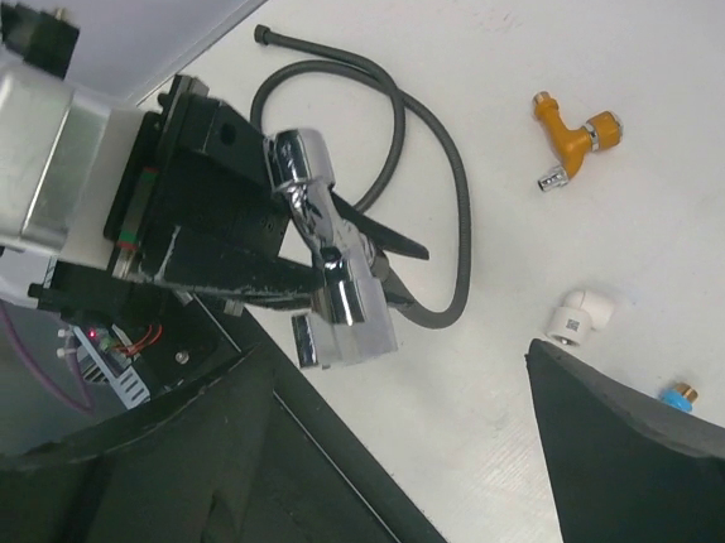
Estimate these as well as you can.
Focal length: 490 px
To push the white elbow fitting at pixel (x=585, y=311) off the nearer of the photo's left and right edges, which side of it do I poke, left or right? left
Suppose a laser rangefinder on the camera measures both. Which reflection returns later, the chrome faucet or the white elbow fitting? the white elbow fitting
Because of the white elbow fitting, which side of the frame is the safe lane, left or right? left
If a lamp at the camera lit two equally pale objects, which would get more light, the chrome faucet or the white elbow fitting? the chrome faucet
